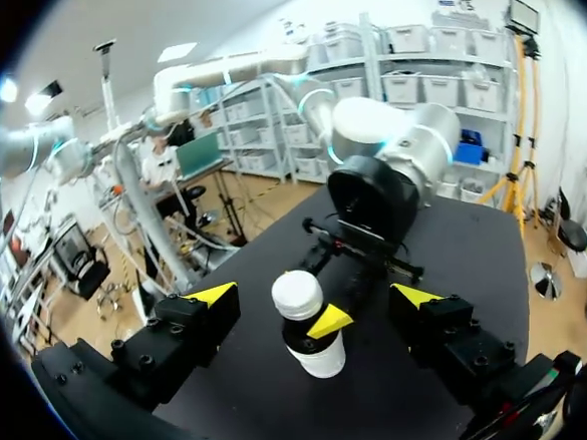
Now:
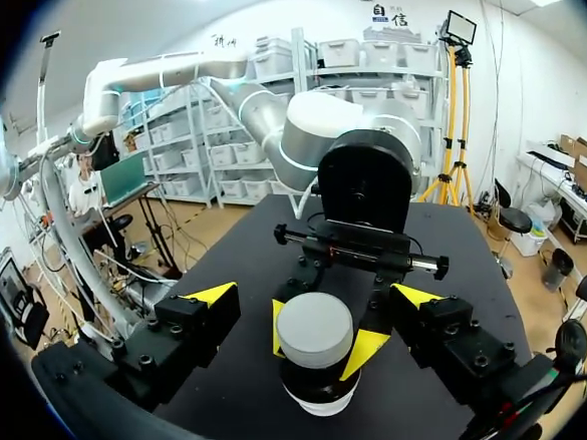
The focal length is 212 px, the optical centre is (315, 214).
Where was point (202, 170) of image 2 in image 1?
[277, 147]
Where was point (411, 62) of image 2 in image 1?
[481, 50]
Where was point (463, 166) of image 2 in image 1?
[531, 167]
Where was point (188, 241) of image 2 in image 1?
[258, 213]
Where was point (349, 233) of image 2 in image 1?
[350, 233]
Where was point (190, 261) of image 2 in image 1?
[257, 231]
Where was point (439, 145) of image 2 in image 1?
[510, 142]
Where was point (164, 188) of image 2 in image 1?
[239, 163]
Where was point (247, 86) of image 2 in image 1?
[307, 83]
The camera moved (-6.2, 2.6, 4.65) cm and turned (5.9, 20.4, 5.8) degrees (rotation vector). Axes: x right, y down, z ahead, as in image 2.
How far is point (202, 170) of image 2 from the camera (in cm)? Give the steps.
Same point in image 1: (277, 147)
Lens distortion: too large to triangulate
Depth by eye ≈ 226.9 cm
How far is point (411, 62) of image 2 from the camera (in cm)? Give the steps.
Same point in image 1: (481, 50)
Lens distortion: too large to triangulate
Depth by eye ≈ 119.4 cm
